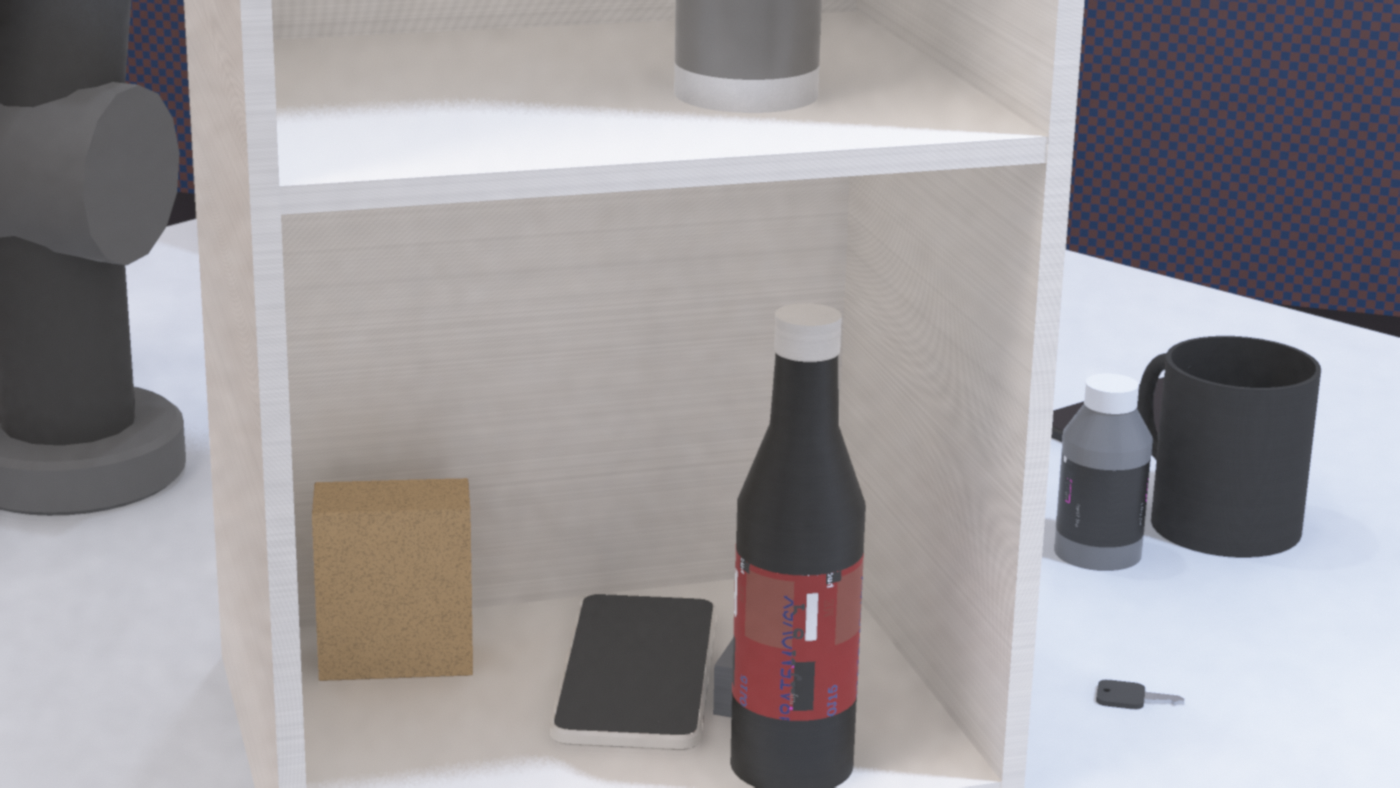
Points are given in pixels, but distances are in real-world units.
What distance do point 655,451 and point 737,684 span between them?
0.209m

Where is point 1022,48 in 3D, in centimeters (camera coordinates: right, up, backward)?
(14.2, 15.2, -110.4)

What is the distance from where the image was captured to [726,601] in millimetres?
1379

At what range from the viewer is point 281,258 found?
3.304 feet

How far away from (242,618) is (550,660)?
185 mm

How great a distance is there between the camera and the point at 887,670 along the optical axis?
1307mm

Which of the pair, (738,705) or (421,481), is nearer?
(738,705)

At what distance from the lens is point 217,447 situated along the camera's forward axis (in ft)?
4.082

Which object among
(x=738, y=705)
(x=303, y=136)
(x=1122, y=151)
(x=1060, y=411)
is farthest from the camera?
(x=1122, y=151)

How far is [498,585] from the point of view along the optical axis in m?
1.365

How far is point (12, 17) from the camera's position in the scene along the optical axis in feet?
4.711

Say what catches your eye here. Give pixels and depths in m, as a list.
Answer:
- key (1130, 695): 1.305 m

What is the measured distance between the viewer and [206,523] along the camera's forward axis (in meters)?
1.490

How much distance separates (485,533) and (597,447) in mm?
76

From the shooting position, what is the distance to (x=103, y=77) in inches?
57.31

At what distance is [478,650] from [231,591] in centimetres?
14.5

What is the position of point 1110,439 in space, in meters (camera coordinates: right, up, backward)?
(0.233, -0.026, -1.426)

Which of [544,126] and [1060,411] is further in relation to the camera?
[1060,411]
